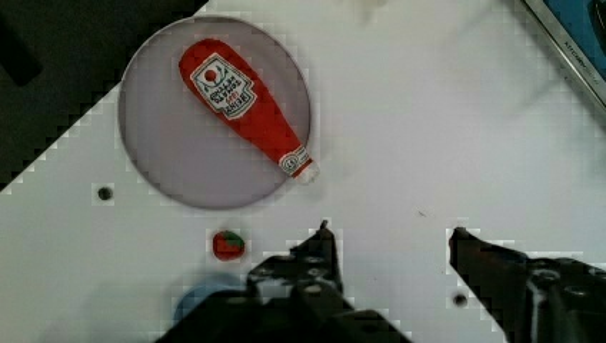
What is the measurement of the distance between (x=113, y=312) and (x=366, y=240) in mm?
343

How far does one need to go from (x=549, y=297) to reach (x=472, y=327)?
524mm

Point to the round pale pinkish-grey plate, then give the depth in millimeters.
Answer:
(163, 156), 584 millimeters

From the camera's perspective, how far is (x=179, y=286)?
0.584m

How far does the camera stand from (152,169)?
22.83 inches

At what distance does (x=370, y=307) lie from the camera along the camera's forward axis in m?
0.586

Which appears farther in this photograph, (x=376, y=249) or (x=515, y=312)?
(x=376, y=249)

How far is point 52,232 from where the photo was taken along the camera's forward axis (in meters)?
0.574

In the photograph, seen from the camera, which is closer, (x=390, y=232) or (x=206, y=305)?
(x=206, y=305)

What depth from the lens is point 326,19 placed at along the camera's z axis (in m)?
0.579

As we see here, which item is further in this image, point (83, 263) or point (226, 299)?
point (83, 263)

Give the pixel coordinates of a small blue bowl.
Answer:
(196,296)

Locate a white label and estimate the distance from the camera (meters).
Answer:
(243, 103), 0.528 meters

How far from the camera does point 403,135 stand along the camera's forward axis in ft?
1.947

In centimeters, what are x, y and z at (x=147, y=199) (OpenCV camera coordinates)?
(-21.2, 4.3, 58.1)

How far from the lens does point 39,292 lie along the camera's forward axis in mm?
570

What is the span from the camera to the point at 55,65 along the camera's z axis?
1248 millimetres

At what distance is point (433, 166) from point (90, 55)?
1.072 m

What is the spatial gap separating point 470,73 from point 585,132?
0.175m

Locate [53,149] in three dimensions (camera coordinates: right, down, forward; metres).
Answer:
(-0.329, -0.022, 0.571)
